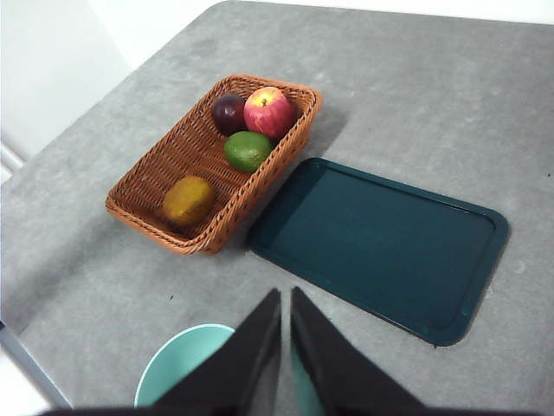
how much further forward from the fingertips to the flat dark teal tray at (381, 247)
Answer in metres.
The flat dark teal tray at (381, 247): 0.287 metres.
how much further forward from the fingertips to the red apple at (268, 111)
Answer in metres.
The red apple at (268, 111): 0.429 metres.
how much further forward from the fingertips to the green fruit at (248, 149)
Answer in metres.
The green fruit at (248, 149): 0.401 metres.
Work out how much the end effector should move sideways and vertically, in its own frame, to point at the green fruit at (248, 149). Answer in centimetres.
The alignment correction needed for the green fruit at (248, 149) in the gripper's own frame is 4.7 centimetres left and 4.3 centimetres down.
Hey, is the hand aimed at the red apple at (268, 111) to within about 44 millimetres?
yes
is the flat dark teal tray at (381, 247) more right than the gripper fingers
yes
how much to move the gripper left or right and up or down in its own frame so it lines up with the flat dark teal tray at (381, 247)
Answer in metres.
It's 0.109 metres right and 0.128 metres down in the gripper's frame.
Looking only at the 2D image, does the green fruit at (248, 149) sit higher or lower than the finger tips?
In the 2D image, the green fruit at (248, 149) appears higher than the finger tips.
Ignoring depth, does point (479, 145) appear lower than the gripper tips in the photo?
No.
